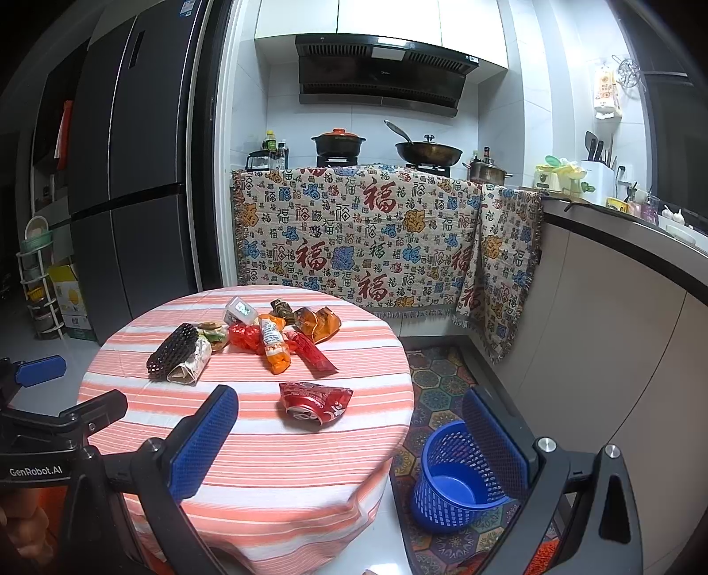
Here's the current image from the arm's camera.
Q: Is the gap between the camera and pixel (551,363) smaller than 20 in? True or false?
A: false
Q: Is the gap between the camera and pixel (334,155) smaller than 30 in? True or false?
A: false
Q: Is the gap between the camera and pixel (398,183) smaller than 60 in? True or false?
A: true
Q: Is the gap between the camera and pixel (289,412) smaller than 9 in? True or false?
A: false
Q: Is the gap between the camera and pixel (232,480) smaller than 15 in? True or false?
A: true
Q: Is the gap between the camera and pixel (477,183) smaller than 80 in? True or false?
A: true
